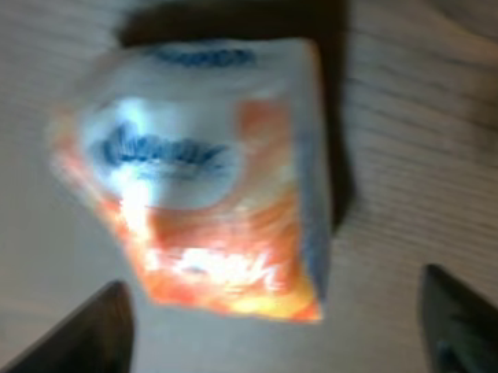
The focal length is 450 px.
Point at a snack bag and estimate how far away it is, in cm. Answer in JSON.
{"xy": [188, 143], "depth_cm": 8.4}
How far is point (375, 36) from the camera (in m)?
0.095
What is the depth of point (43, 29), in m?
0.110
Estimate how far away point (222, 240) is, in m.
0.091
